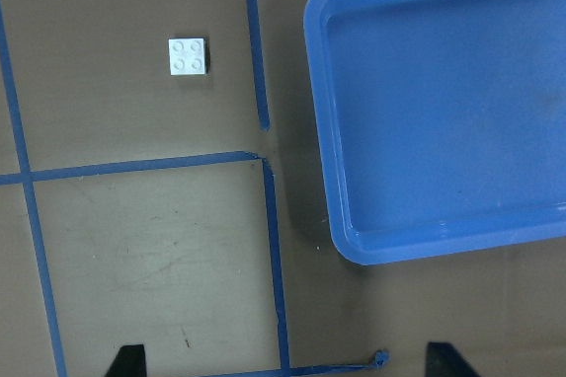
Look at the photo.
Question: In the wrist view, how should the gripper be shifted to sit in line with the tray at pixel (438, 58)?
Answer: right 16.4 cm / up 14.6 cm

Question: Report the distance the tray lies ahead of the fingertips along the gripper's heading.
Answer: 30.0 cm

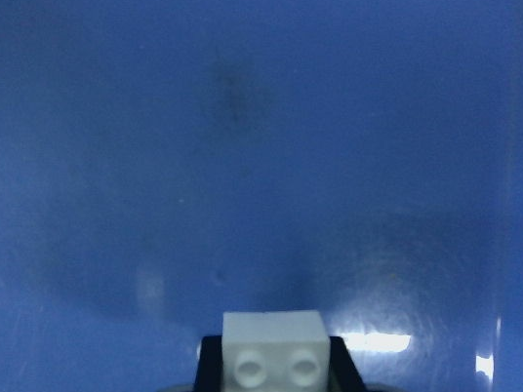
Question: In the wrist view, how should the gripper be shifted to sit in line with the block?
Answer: left 0.2 cm / up 1.3 cm

